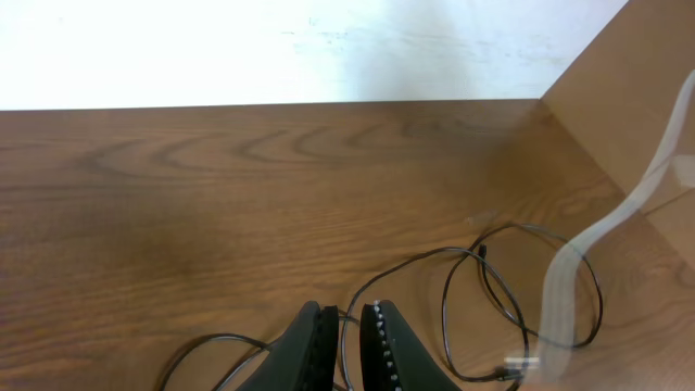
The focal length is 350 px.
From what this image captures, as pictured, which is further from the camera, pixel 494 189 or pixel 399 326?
pixel 494 189

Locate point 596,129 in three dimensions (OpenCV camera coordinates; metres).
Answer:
(0.642, -0.173, 0.911)

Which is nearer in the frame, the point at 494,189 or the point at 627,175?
the point at 494,189

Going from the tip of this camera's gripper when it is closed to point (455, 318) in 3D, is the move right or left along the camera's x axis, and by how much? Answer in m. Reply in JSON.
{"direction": "right", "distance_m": 0.152}

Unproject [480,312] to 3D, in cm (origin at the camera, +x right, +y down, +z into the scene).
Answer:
(19.5, 17.4, 52.7)

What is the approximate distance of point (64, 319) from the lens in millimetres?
351

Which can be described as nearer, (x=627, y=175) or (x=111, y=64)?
(x=111, y=64)

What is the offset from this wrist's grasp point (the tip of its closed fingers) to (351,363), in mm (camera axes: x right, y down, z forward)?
(2, 167, 327)

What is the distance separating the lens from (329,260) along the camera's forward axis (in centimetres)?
49.3

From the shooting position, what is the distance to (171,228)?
441 millimetres

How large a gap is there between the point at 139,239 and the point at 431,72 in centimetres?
61.5

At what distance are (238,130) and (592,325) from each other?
2.206 feet

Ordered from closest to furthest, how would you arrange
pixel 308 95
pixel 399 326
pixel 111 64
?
pixel 399 326, pixel 111 64, pixel 308 95

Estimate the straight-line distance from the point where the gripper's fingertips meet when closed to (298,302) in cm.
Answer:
36.8

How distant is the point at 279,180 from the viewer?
0.54m

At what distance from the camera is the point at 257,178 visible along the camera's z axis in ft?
1.74

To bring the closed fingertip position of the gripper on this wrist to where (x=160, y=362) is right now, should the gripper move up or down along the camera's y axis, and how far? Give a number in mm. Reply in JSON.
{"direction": "down", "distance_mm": 137}

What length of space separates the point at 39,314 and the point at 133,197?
158 mm

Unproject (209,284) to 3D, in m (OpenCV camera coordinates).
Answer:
(-0.168, 0.105, 0.419)

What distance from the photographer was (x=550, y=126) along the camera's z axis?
949 mm

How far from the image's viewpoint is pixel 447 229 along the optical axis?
60.3cm

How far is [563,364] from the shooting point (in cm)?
52.2

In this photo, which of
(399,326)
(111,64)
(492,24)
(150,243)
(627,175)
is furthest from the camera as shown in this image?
(627,175)

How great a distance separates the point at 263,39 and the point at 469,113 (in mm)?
526

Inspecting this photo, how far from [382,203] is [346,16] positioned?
0.987 feet

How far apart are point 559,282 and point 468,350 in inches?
10.01

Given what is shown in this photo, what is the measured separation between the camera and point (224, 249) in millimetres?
450
